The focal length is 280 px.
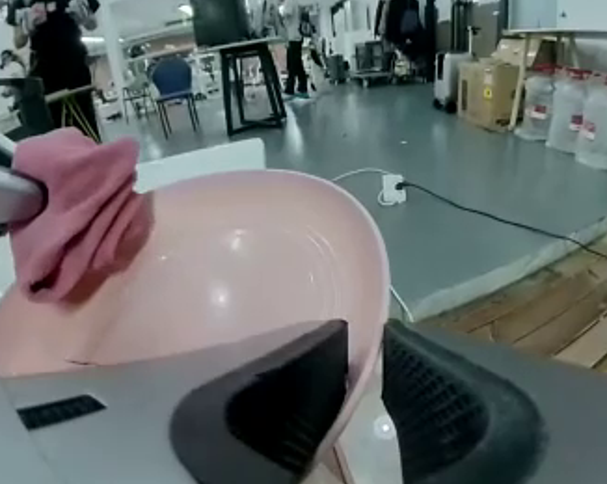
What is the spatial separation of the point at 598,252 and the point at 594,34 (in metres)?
1.255

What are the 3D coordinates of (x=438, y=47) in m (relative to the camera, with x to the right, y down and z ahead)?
(1.825, -2.707, 3.068)

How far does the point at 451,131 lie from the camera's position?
1698 millimetres

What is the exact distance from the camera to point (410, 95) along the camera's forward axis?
2867 mm

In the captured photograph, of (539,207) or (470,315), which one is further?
(539,207)

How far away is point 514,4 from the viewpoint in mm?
1686

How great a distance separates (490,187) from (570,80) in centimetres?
95.2

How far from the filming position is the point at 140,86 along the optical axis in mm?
4363

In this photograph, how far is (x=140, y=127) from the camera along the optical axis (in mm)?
3613

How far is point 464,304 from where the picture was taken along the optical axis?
29.91 inches

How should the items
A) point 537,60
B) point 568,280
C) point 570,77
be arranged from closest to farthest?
point 568,280, point 570,77, point 537,60

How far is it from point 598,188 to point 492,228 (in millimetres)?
716

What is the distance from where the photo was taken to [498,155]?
51.06 inches

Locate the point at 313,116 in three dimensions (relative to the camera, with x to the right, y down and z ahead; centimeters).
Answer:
(7.0, -119.6, 255.7)

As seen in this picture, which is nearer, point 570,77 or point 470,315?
point 470,315

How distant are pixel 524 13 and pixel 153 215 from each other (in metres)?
3.368

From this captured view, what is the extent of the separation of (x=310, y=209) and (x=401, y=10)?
4436 mm

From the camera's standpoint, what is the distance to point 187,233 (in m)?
0.203

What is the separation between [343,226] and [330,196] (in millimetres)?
21

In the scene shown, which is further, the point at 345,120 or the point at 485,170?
the point at 345,120

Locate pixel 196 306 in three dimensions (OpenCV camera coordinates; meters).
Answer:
(-0.068, 0.041, 0.183)

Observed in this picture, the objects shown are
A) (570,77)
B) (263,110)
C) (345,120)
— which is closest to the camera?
(570,77)

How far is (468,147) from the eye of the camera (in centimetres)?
143.5
